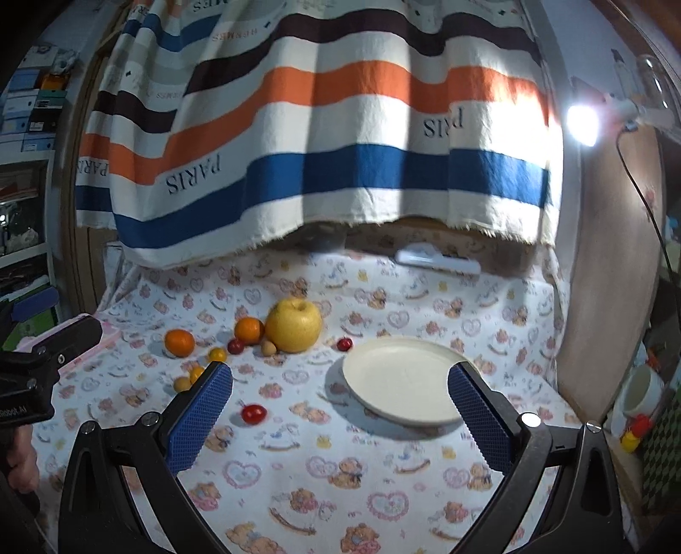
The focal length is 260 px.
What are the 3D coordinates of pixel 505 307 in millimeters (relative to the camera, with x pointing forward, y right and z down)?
(390, 287, 36)

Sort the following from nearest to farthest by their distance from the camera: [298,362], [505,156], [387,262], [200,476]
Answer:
[200,476]
[505,156]
[298,362]
[387,262]

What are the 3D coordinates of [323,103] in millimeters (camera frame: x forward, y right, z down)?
(323, -26, -277)

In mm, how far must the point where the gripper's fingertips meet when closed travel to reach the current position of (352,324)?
316

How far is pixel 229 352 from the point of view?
373mm

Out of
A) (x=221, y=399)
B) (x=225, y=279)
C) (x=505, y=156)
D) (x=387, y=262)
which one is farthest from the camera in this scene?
(x=225, y=279)

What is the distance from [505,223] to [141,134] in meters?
0.71

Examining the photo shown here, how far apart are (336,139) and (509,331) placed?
41.9 centimetres

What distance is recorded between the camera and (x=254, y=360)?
36.7cm

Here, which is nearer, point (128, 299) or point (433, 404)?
point (433, 404)

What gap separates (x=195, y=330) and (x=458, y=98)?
0.58m

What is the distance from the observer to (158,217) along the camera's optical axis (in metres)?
0.40

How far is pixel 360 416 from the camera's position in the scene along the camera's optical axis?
0.28 meters

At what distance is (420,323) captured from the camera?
42.5 cm

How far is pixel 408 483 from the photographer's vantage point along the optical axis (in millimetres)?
184

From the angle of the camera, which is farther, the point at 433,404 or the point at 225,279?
the point at 225,279

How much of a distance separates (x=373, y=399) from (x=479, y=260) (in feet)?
1.15

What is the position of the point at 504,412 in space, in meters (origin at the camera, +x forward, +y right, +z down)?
(0.065, 0.053, 0.040)

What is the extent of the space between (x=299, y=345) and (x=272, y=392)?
9.4 cm

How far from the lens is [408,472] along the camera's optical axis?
197mm

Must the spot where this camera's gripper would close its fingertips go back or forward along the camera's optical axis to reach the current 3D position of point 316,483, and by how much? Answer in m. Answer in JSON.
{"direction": "forward", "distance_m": 0.054}

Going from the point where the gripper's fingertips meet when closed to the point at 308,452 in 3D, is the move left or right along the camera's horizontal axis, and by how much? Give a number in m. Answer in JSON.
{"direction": "left", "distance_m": 0.032}

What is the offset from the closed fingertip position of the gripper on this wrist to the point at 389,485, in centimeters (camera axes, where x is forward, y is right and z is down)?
(5.4, 4.3, 14.2)

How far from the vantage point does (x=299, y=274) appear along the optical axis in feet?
1.43

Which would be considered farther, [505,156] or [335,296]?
[335,296]

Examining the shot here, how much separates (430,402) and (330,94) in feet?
1.49

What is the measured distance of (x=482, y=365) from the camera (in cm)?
39.2
